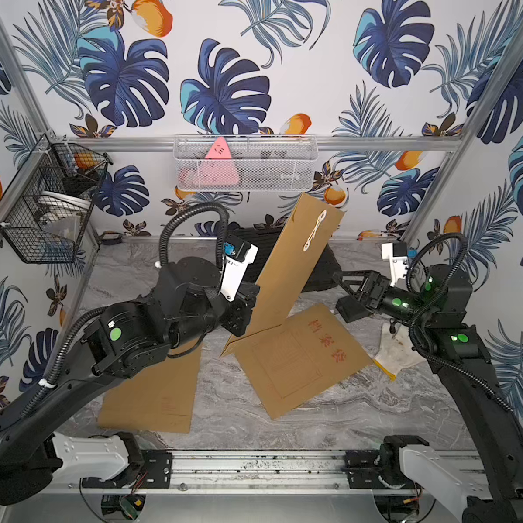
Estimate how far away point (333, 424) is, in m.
0.832
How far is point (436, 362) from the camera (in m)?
0.526
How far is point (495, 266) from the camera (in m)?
0.838
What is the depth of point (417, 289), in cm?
113.4
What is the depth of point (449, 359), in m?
0.498
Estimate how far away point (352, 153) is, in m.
0.995
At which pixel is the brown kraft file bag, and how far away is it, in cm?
(163, 400), 86.1 cm
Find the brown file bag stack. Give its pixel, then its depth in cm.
(286, 363), 93.6 cm
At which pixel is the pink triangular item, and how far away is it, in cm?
(219, 158), 91.5 cm
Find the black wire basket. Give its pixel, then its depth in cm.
(67, 179), 99.2 cm
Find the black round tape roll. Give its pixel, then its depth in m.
(108, 238), 1.220 m
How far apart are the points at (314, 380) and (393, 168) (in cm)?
71.2
